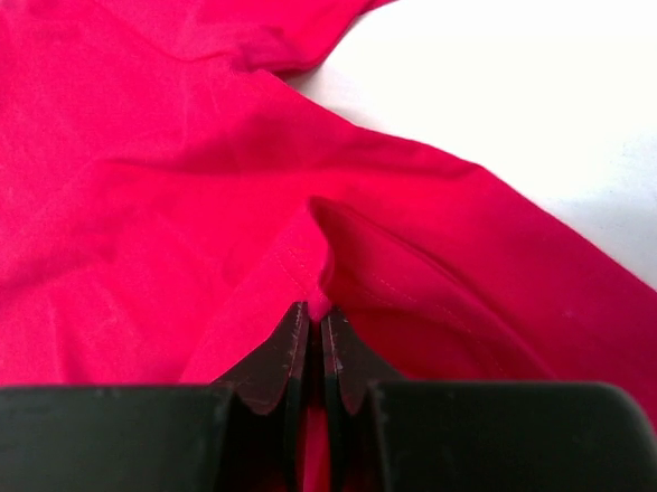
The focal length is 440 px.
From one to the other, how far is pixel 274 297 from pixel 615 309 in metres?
0.12

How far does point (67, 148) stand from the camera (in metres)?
0.24

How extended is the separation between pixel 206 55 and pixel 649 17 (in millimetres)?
167

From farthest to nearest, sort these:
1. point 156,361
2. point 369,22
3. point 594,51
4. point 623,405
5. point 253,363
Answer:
point 156,361
point 369,22
point 594,51
point 253,363
point 623,405

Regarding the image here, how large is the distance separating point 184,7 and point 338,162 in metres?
0.12

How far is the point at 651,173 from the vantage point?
0.466 ft

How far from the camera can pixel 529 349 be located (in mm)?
149

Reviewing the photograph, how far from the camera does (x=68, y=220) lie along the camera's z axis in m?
0.23

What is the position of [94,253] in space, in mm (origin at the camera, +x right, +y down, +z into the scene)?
(-126, 4, 233)

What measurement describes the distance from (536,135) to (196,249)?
0.15 meters

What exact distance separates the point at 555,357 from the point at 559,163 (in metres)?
0.07

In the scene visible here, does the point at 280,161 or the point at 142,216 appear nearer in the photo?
the point at 280,161

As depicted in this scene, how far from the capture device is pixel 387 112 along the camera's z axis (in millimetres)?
178

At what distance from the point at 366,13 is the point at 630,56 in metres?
0.10

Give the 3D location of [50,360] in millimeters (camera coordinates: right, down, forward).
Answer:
(-157, 65, 241)

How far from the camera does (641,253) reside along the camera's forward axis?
5.58 inches

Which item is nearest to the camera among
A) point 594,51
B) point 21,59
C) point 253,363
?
point 253,363

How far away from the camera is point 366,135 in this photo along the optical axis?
0.552 feet

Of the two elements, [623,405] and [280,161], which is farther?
[280,161]

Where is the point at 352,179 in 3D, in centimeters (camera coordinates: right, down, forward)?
(0.9, -2.7, 17.9)

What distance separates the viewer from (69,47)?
0.827 feet

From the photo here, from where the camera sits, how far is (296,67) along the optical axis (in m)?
0.19

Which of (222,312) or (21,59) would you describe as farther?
(21,59)
